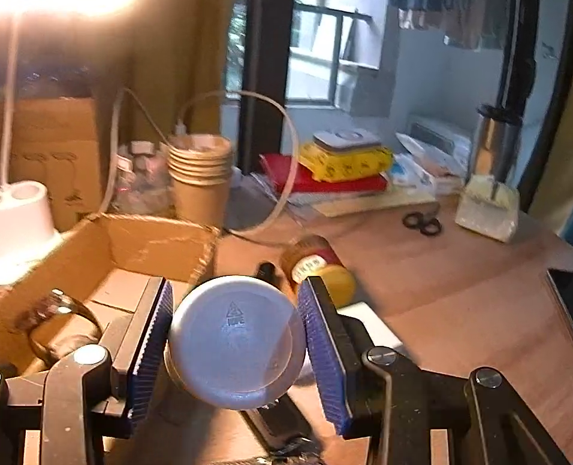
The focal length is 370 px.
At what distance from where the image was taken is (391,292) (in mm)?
381

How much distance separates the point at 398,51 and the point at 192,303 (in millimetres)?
2468

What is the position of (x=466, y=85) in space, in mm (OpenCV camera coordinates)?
(1250, -936, 2140)

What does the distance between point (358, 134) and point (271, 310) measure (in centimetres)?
47.4

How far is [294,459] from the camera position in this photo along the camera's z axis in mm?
208

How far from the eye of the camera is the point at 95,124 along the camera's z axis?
0.333 metres

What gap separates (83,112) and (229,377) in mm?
328

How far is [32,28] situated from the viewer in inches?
12.67

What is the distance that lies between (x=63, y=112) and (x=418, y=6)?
1613 millimetres

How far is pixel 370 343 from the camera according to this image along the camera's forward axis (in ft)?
0.295

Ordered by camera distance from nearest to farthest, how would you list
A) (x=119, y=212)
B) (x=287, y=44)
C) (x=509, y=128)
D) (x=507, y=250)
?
(x=119, y=212) < (x=507, y=250) < (x=509, y=128) < (x=287, y=44)

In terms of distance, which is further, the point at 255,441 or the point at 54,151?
the point at 54,151

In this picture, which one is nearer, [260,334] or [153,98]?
[260,334]

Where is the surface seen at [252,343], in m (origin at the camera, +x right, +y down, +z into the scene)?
(-0.009, 0.032, 0.103)

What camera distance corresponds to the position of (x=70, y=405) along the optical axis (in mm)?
60

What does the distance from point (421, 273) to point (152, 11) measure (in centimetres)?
47.6

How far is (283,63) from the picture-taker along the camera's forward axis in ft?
2.002

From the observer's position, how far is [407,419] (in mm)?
64

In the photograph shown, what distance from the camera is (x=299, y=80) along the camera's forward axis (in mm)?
2422

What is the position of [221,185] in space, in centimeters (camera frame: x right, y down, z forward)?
(-7.0, -5.1, 39.0)

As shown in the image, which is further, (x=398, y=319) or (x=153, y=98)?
(x=153, y=98)

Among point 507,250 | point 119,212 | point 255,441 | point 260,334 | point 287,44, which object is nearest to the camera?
point 260,334

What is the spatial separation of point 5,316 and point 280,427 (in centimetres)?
20.4
